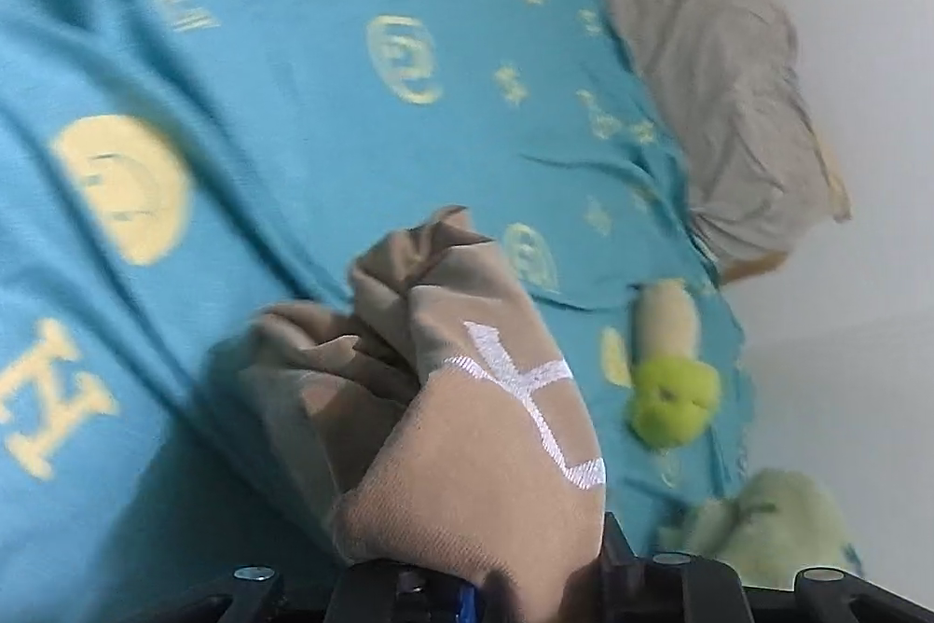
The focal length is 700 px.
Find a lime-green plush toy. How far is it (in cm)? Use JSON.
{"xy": [675, 392], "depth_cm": 75.6}
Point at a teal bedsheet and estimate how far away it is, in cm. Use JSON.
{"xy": [48, 202], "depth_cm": 21.1}
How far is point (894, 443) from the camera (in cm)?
124.3
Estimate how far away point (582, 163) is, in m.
0.752
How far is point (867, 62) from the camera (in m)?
1.198
